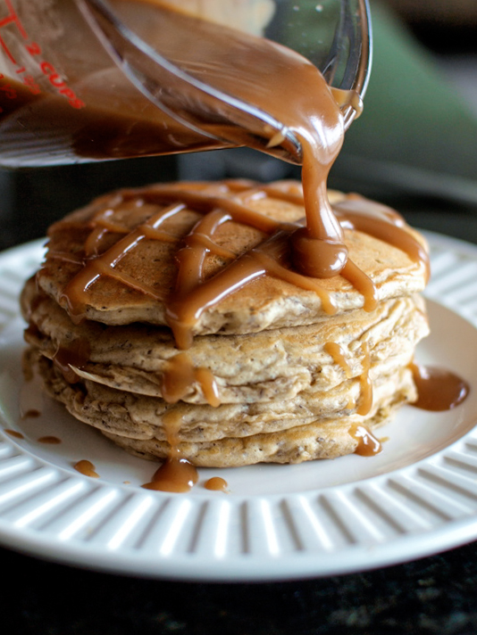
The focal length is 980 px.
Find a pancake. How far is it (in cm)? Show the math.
Location: (224, 323)
Endpoints: (24, 312), (428, 330)
Size in pixels = √((428 − 24)² + (330 − 312)²) = 404 px
Physical size ≈ 12.1 cm
Distance = focal length × physical size ÷ size in pixels = 980 × 12.1 ÷ 404 = 29.4 cm
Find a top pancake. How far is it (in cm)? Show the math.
Location: (146, 248)
Endpoints: (47, 253), (422, 267)
Size in pixels = √((422 − 47)² + (267 − 253)²) = 375 px
Physical size ≈ 11.6 cm
Distance = focal length × physical size ÷ size in pixels = 980 × 11.6 ÷ 375 = 30.3 cm
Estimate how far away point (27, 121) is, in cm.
29.1
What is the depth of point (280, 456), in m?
0.29
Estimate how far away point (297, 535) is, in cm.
25.6
